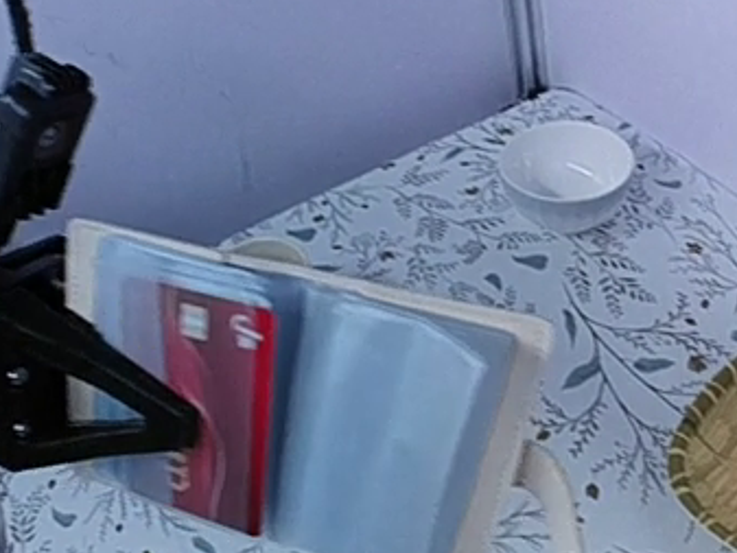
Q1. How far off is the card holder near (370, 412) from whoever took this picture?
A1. approximately 21.8 centimetres

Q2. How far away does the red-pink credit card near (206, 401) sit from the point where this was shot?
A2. approximately 22.9 centimetres

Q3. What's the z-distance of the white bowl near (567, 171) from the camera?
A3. approximately 66.5 centimetres

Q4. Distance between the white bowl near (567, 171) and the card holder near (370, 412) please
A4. approximately 50.1 centimetres

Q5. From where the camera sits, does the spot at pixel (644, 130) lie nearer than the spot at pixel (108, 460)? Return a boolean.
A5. false

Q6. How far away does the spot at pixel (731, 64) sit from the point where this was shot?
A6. approximately 57.5 centimetres

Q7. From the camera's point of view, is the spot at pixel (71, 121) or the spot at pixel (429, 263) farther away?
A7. the spot at pixel (429, 263)

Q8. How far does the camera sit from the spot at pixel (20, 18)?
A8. approximately 24.5 centimetres

